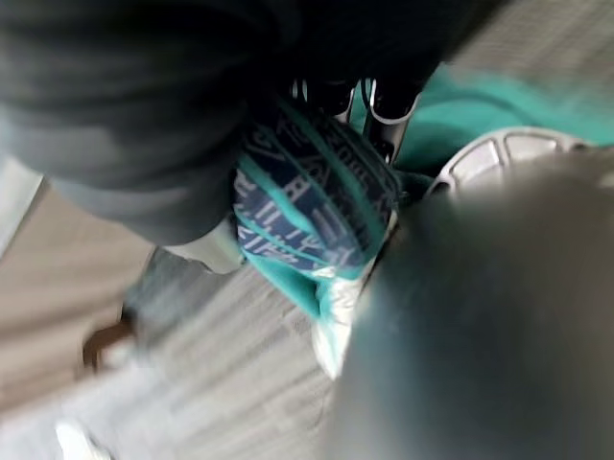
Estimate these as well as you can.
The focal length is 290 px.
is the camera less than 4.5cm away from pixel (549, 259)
No.
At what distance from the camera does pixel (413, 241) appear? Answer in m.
0.103
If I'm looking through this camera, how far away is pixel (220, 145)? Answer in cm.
6.1
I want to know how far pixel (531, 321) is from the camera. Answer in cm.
6.4
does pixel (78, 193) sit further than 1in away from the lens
Yes.
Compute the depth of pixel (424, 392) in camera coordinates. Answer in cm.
6.6
